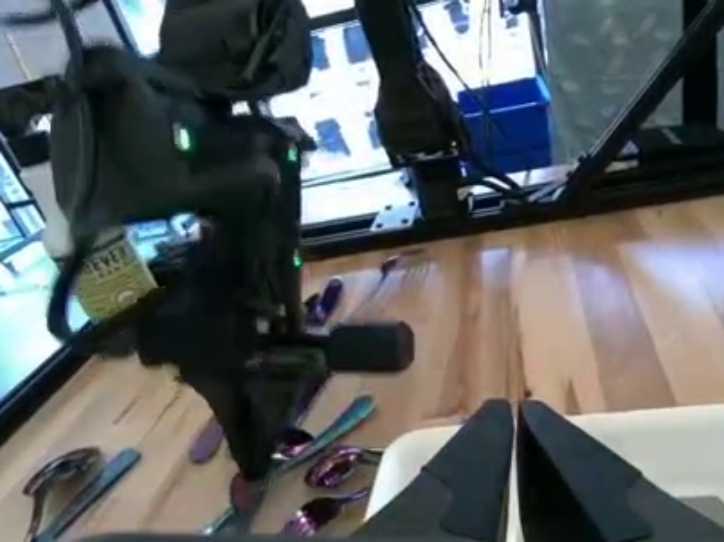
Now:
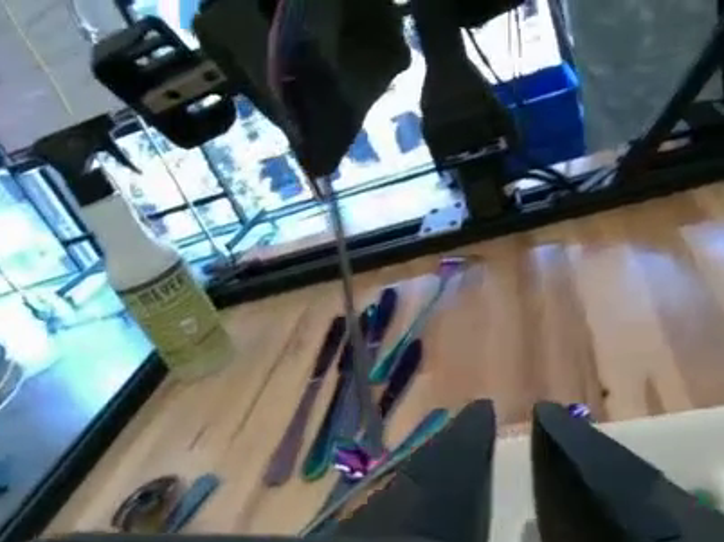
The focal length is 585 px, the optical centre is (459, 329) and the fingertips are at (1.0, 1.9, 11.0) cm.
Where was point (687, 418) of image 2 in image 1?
[601, 420]
